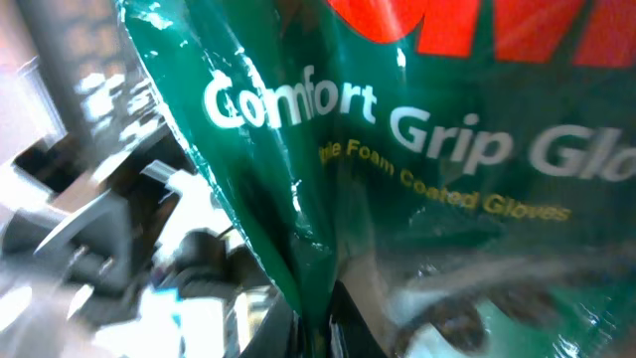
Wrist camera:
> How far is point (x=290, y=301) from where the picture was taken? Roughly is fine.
I'd say 0.08 meters.
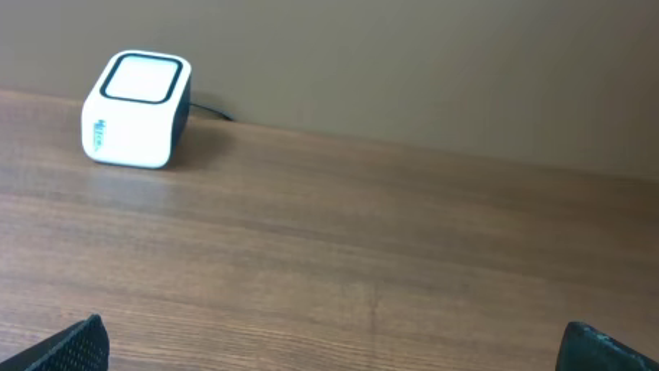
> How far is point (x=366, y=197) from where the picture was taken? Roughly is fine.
I'd say 0.51 meters.
